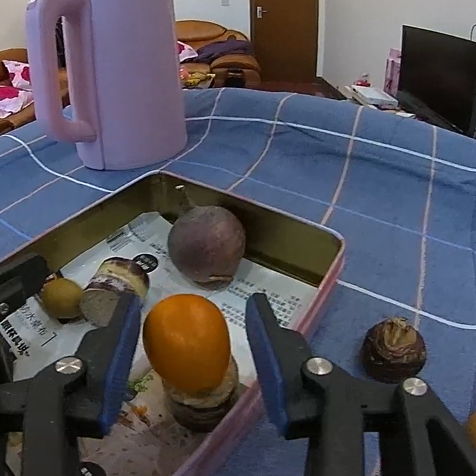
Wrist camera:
Would a camera move just long enough to touch the pink kettle at (114,66) be too short to touch the orange at (187,341)?
=> no
Would choosing the small taro at (395,349) be an error if the request was for whichever of the small taro at (395,349) and the purple round root at (207,246) is further right in the image?
=> no
If you tore the picture into two strips with a vertical tear separating the purple round root at (207,246) from the small yellow-green fruit at (61,296), which strip would the small yellow-green fruit at (61,296) be on, the right or left strip?
=> left
Using only one horizontal arrow key, which one, right or left, walks a crosshair from the small taro at (395,349) onto the small yellow-green fruit at (61,296)?
=> left
Cropping away the half of the image with the part of the metal tin at (330,271), which half would be kept, right or left?
=> left
Claim one: the purple round root at (207,246) is bigger than the pink kettle at (114,66). Claim two: the pink kettle at (114,66) is bigger than the purple round root at (207,246). Which claim is true, claim two or claim one?
=> claim two
